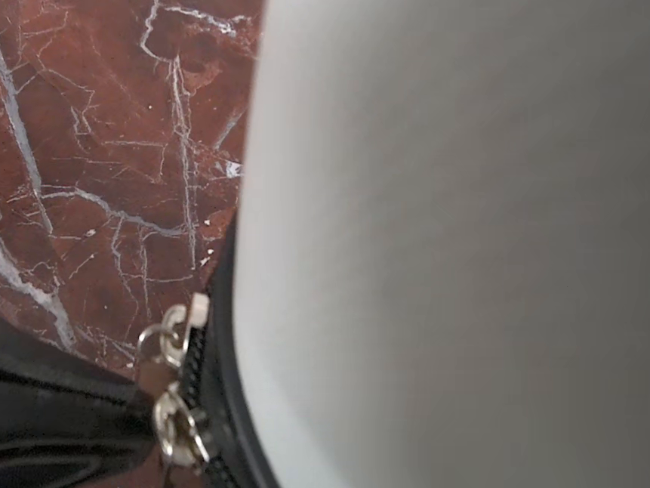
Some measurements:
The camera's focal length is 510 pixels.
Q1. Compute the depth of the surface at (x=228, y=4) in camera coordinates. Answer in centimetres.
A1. ~33.1 cm

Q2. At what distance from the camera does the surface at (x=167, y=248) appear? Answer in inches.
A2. ~9.3 in

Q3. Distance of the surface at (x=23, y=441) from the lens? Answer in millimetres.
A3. ~75 mm

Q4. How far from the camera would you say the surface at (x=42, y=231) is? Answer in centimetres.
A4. ~23.1 cm

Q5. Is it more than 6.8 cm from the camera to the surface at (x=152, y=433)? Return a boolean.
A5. true

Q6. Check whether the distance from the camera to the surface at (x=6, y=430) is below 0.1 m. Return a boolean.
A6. true

